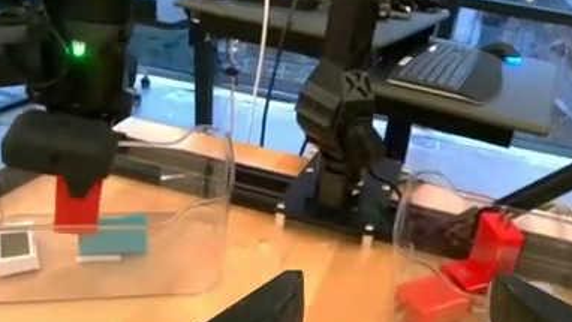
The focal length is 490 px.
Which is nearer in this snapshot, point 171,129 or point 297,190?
point 297,190

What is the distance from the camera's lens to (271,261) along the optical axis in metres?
0.520

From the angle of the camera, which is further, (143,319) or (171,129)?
(171,129)

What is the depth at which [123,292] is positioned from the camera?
0.453 m

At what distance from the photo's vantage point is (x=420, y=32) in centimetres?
112.4

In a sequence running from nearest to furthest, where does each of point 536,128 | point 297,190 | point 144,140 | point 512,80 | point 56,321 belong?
point 56,321
point 297,190
point 144,140
point 536,128
point 512,80

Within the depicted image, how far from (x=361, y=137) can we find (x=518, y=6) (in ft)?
9.230

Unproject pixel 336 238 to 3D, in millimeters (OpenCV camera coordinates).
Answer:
(60, 92, 567)

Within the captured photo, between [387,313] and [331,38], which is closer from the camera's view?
[387,313]

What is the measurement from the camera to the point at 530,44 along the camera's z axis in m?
2.888

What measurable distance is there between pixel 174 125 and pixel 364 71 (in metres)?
2.599

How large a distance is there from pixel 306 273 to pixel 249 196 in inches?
5.81

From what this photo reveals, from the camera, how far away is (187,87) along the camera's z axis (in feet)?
11.796

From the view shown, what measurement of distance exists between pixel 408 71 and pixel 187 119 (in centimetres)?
232.1

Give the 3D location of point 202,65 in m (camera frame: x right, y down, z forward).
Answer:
(-0.365, -0.428, 2.318)

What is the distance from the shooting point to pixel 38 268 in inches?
17.04

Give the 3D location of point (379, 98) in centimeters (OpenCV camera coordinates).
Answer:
(17.3, -11.5, 88.9)

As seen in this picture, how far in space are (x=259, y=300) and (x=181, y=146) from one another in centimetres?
61.1

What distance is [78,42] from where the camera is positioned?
1.158 feet

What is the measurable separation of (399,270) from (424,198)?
4.26 inches

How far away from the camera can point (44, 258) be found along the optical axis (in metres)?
0.428

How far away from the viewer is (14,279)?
436 mm

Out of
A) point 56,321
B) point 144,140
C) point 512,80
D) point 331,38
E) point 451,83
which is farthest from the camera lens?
point 512,80
